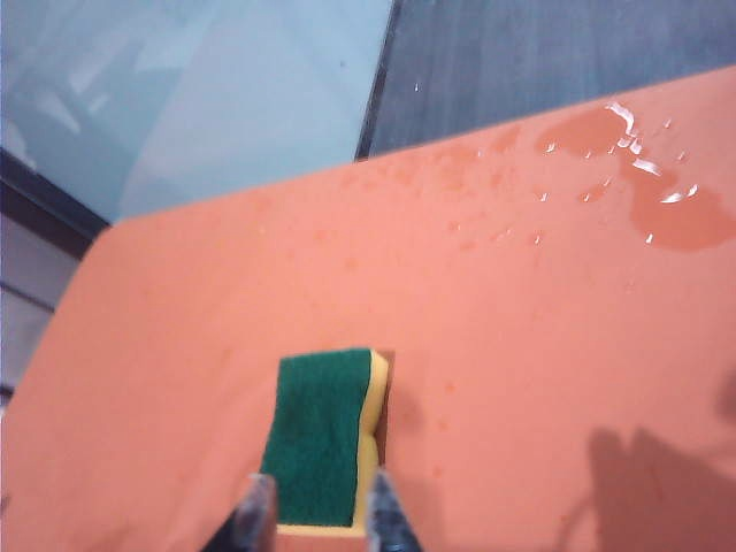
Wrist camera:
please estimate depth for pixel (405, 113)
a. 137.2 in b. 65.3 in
b
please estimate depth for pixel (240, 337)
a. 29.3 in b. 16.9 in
b
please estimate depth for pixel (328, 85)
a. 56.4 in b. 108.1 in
a
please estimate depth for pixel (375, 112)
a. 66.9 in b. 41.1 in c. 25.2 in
a
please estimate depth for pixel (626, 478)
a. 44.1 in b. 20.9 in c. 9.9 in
c
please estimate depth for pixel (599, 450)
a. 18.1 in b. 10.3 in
b
